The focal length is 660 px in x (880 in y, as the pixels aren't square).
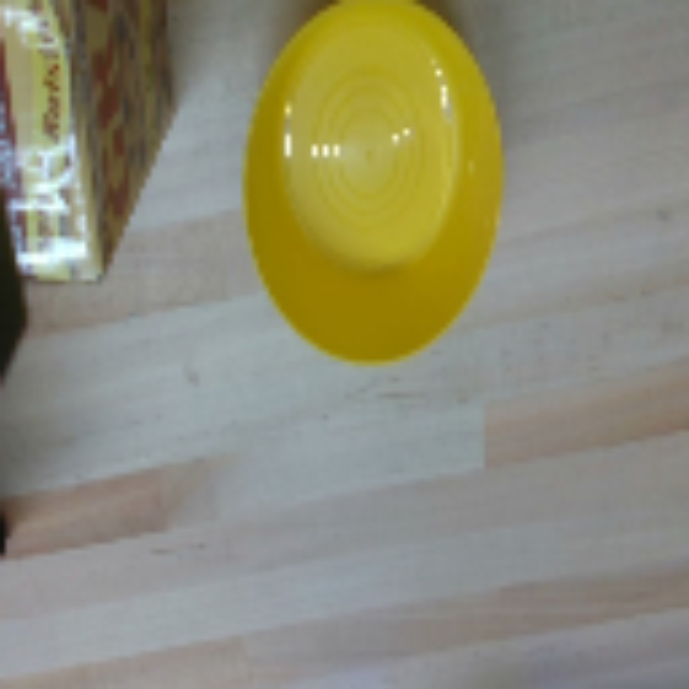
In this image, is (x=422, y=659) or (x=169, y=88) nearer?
(x=169, y=88)

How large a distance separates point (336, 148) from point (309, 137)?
0.59 inches

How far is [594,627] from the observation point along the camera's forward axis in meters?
0.457

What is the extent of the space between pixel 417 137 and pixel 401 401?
11.5 cm

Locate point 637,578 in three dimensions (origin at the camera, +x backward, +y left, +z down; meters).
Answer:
(-0.440, -0.192, 0.116)

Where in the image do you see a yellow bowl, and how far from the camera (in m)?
(374, 174), 0.362 m

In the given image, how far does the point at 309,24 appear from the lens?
1.047ft

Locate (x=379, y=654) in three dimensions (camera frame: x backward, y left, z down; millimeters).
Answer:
(-468, -24, 163)

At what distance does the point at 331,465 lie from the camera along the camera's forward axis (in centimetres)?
41.1

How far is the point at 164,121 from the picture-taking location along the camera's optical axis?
12.94 inches

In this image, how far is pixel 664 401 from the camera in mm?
389

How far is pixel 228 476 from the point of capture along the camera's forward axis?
1.370ft

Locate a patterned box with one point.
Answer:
[83, 137]

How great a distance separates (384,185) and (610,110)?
11.7cm

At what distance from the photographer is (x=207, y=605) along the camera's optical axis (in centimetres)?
45.3

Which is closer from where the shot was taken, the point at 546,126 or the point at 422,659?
the point at 546,126

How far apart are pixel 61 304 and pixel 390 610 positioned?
0.838ft

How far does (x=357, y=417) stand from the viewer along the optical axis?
399 millimetres
